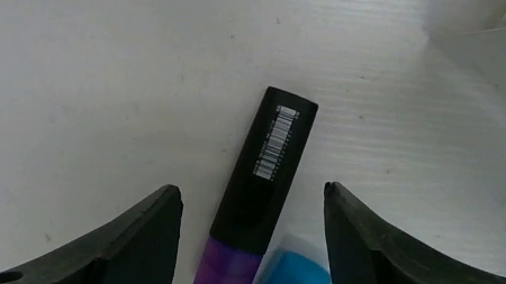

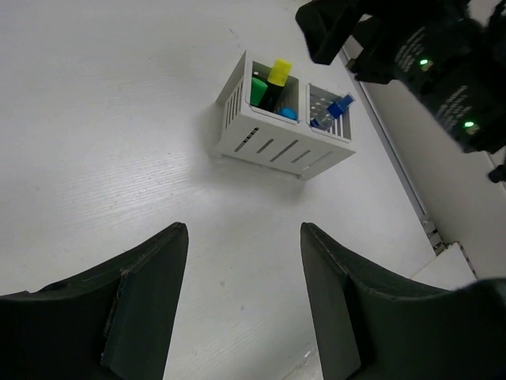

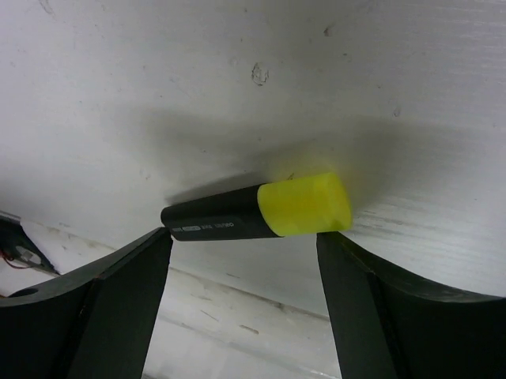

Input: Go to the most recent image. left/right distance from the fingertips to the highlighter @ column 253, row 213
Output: 0.2in right to line up with the highlighter @ column 253, row 213.
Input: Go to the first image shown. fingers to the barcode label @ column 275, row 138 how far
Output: It measures 1.8in.
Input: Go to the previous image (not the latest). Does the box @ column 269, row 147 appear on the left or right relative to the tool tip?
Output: Right, I think.
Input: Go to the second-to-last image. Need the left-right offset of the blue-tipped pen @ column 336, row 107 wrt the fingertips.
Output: That's 5.2in right.
